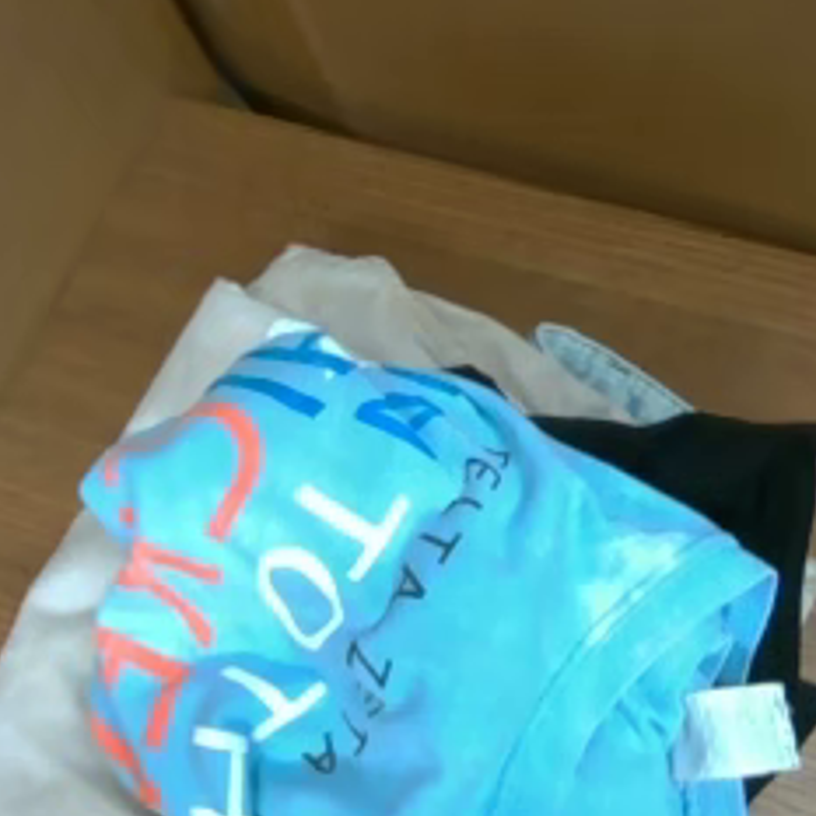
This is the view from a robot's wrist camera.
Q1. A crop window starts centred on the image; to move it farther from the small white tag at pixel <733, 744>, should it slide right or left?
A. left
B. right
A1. A.

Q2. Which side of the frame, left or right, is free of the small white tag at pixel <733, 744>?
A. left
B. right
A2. A.

